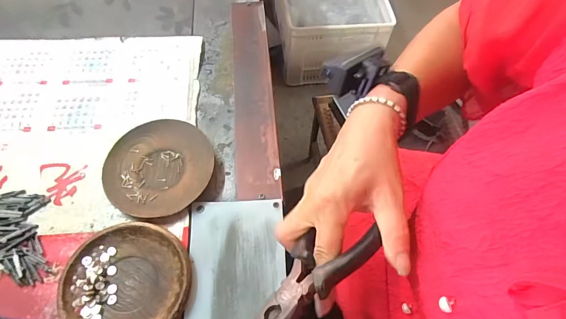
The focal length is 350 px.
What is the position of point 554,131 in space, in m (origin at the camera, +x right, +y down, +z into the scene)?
(0.149, -0.015, 0.192)

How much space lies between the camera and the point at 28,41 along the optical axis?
0.488 metres

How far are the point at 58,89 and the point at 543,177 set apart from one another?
509 millimetres

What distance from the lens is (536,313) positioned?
16.6 cm

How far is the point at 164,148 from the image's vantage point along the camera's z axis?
406 mm

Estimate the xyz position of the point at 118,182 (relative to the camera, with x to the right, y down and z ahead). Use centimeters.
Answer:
(-17.6, 2.5, 38.3)

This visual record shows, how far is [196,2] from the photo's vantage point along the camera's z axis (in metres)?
0.539

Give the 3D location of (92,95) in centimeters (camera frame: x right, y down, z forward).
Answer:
(-23.6, -7.9, 44.7)

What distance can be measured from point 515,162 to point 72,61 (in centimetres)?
51.4

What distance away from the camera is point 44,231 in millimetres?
364

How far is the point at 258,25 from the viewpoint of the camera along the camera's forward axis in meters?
0.511

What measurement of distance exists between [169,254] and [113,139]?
16.4cm

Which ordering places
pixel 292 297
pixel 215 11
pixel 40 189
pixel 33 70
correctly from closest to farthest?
pixel 292 297 → pixel 40 189 → pixel 33 70 → pixel 215 11

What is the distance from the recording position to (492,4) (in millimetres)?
267

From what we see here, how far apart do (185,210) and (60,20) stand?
362 millimetres

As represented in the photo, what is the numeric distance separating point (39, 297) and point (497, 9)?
457mm

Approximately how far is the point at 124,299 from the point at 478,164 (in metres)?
0.315

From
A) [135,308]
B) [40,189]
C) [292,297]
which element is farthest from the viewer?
[40,189]

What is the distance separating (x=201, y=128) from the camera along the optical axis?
429 mm

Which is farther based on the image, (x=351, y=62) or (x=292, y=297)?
(x=351, y=62)

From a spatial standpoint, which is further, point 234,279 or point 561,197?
point 234,279

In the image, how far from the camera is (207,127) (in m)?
0.430

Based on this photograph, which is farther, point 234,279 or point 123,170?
point 123,170
